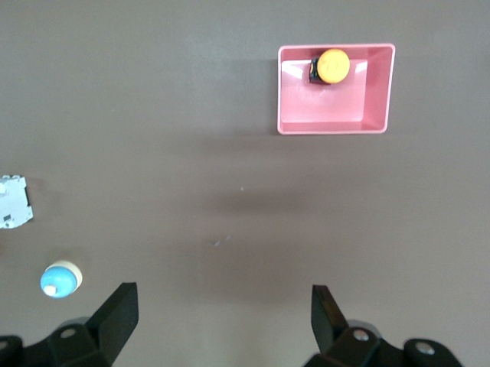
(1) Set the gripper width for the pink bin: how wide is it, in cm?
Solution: about 15 cm
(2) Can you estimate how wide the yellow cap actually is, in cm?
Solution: about 4 cm
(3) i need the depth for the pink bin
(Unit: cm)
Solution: about 45 cm
